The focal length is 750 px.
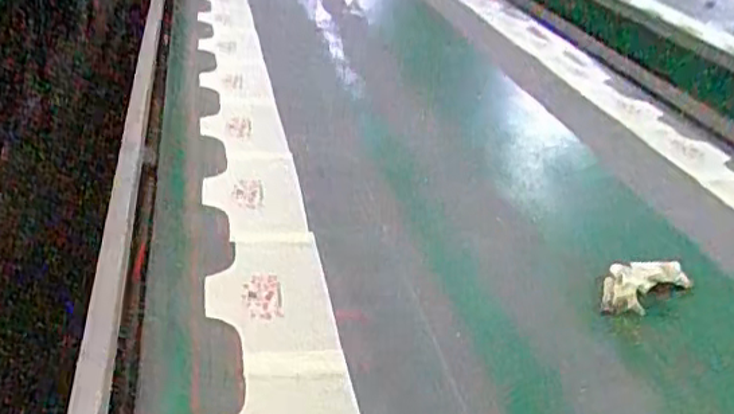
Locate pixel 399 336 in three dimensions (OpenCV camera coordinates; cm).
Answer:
(4.7, 18.5, 107.5)

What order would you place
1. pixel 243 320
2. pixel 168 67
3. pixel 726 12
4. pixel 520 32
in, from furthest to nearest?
pixel 726 12
pixel 520 32
pixel 168 67
pixel 243 320

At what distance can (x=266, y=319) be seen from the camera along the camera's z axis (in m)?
0.893

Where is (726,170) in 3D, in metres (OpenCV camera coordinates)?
(0.709, -0.073, 1.488)

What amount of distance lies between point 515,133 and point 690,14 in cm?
136.1

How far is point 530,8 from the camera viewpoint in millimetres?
1717

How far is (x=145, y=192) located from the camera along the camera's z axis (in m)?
1.365

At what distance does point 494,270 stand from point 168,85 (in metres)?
0.774

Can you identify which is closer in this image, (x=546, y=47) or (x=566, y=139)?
(x=566, y=139)

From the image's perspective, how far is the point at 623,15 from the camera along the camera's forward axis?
191.0 cm

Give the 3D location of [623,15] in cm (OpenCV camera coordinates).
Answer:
(64.8, -48.5, 191.0)

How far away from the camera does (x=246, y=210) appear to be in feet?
3.719

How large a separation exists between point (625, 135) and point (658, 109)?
59.2 cm

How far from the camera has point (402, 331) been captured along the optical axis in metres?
1.081

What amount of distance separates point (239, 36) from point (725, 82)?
121.8 centimetres

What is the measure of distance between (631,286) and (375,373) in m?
0.378

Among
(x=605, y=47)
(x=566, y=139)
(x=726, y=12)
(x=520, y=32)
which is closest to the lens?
(x=566, y=139)

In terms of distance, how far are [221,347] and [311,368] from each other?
0.369 feet

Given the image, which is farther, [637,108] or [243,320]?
[637,108]

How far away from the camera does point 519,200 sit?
1329mm

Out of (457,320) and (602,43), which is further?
(602,43)

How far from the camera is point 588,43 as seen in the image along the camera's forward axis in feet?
6.678

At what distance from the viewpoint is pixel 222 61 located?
65.56 inches
